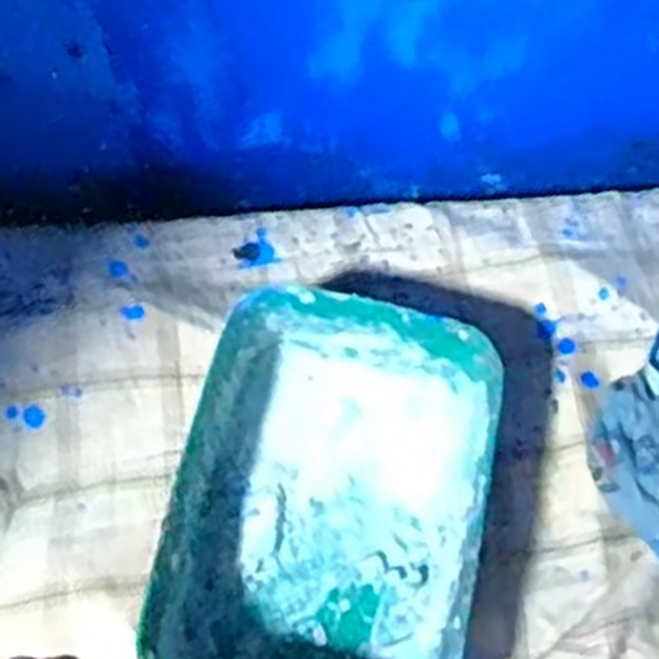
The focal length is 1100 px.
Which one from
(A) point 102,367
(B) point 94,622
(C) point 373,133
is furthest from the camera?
(C) point 373,133

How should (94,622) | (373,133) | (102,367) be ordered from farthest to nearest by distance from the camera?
(373,133)
(102,367)
(94,622)

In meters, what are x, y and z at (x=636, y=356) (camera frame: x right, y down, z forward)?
(0.173, 0.015, 0.619)

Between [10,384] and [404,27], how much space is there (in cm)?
29.5

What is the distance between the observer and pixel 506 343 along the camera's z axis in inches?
25.05

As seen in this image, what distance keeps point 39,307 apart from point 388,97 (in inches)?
9.69

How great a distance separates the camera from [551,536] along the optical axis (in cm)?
59.4

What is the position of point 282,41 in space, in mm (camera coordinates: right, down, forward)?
(-27, -164, 615)

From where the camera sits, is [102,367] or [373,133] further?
[373,133]

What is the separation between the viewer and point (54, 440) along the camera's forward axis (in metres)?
0.594

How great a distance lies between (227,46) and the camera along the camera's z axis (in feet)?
2.023

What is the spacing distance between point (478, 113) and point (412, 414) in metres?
0.222

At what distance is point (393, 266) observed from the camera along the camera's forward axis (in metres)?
0.649

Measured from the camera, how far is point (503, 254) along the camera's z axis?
2.103 ft

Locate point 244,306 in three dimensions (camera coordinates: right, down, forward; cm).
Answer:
(-4.3, -1.2, 55.8)

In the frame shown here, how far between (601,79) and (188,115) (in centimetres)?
26.6

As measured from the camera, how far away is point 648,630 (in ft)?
1.850

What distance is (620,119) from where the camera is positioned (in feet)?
2.442

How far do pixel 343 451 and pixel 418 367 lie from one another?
6.1cm

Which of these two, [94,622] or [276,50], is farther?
[276,50]

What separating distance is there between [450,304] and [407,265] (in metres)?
0.034

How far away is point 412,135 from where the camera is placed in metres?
0.723
